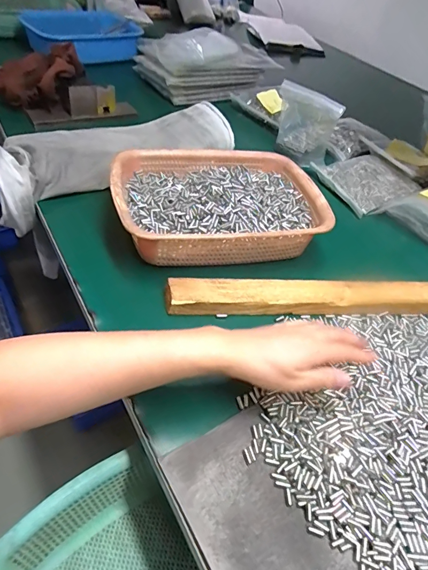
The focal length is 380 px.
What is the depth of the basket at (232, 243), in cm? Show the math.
Endpoints: (115, 208), (330, 208)
Actual size ≈ 31.0 cm
Size in the image = 330 - 115 = 215 px
Distance from the camera = focal length · actual size / size in the image = 380 · 31.0 / 215 = 54.8 cm
